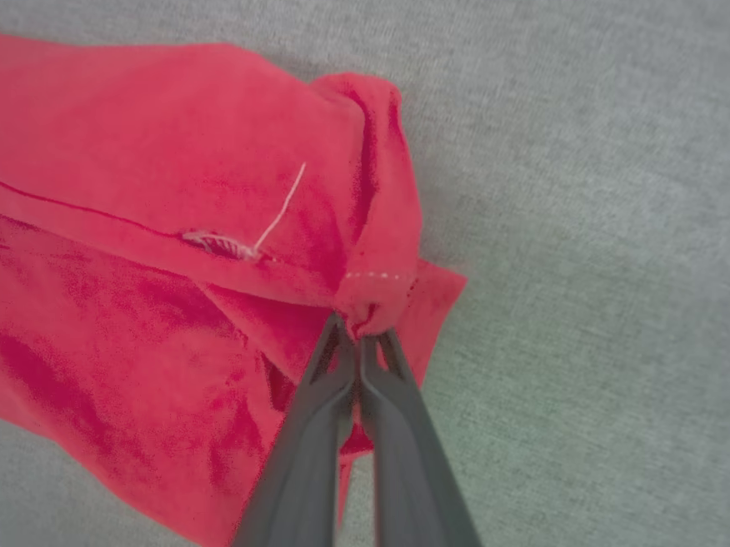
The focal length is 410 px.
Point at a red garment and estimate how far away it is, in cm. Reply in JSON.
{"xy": [187, 183], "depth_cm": 14.4}
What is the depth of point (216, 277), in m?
0.135
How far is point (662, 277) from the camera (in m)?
0.126
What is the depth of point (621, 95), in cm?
13.1
